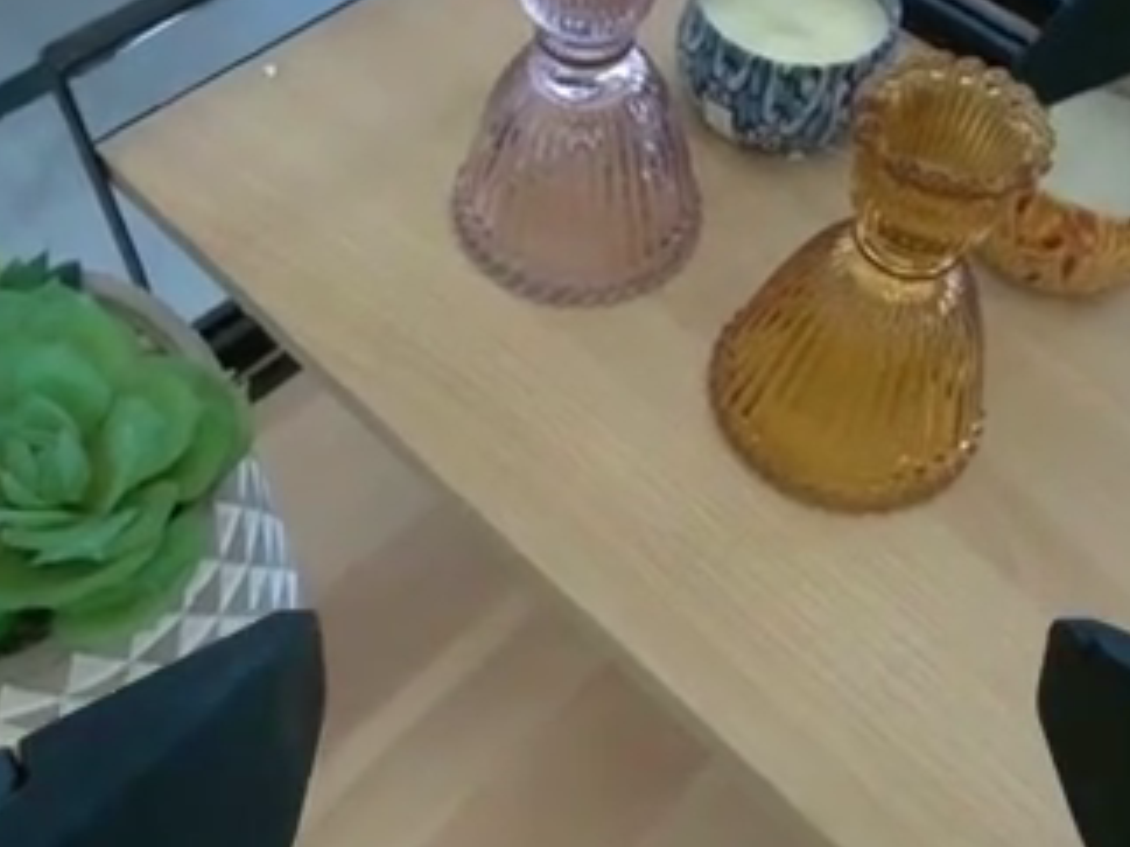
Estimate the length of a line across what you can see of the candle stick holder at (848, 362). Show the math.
Physical span ≈ 10.3 cm
Opposite edges: (786, 492), (1030, 96)
Apparent span = √((1030 − 786)² + (492 − 96)²) = 465 px
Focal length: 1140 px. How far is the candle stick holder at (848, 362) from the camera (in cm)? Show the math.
Depth = focal length × physical span / apparent span = 1140 × 10.3 / 465 = 25.3 cm
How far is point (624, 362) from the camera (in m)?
0.295
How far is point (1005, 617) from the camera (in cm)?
26.3
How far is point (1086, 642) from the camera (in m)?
0.099
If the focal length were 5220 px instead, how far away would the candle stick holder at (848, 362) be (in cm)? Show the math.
Depth = focal length × physical span / apparent span = 5220 × 10.3 / 465 = 115.6 cm
